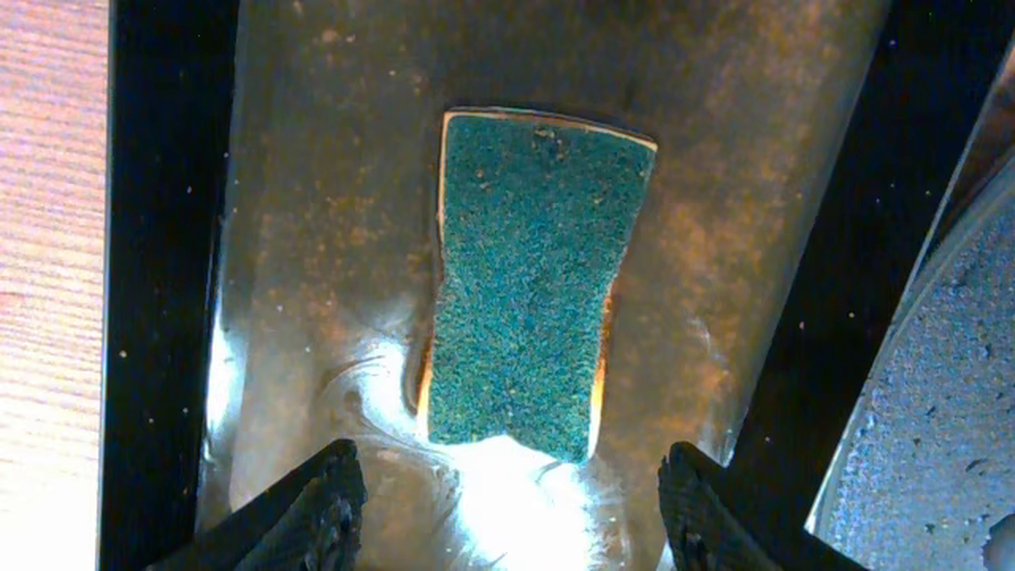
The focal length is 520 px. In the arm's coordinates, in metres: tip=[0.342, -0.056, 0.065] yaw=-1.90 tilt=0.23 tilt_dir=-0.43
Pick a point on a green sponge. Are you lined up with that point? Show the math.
Green sponge: at (524, 276)
Where the gripper would land: (504, 377)
Gap right in the picture: about 0.004 m
Gap up in the picture: about 0.028 m
Picture right, in the arm's axes = (cos(yaw), sin(yaw)) = (cos(-1.90), sin(-1.90)) = (-0.323, -0.946)
Picture up, in the arm's axes = (-sin(yaw), cos(yaw)) = (0.946, -0.323)
Move = gap right * picture right + gap up * picture up = 0.004 * (-0.323, -0.946) + 0.028 * (0.946, -0.323) = (0.025, -0.013) m
Goal = tip + move = (0.342, -0.056) + (0.025, -0.013) = (0.367, -0.069) m
Length of the move = sqrt(0.025^2 + (-0.013)^2) = 0.028 m
Lined up (within 0.02 m)? 0.028 >= 0.02, so no
